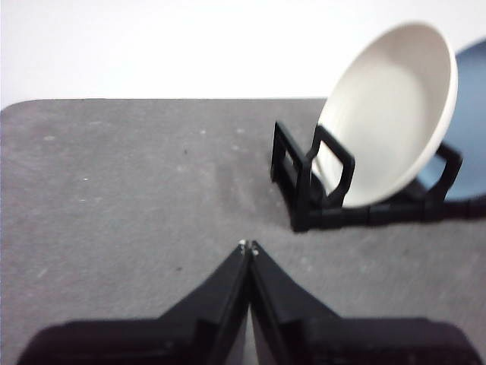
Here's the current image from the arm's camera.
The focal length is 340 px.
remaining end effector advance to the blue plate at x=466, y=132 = 0.296 metres
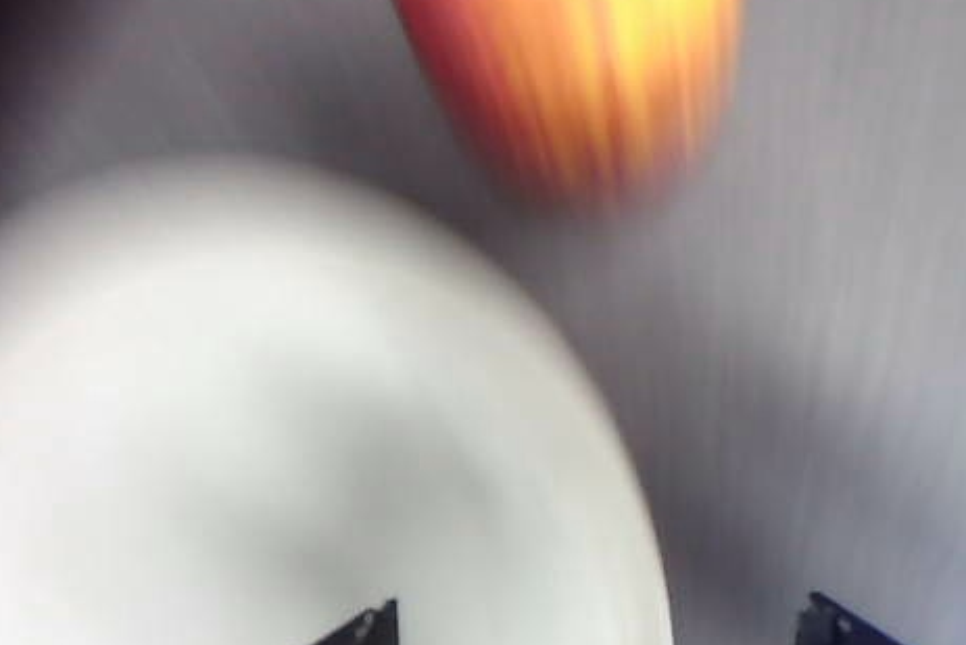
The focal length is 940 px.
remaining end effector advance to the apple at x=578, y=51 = 0.082 metres
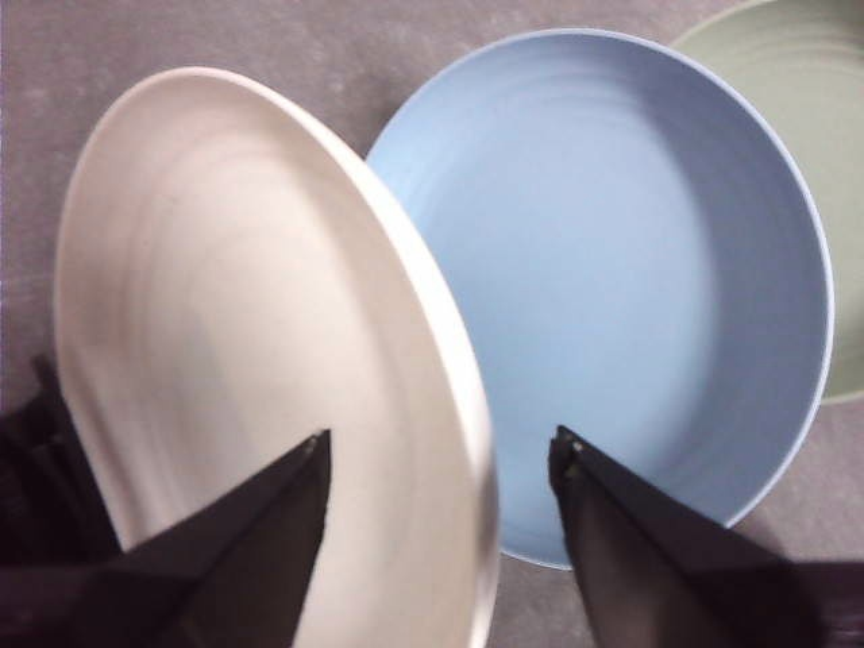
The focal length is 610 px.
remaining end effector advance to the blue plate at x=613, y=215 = 0.124 metres
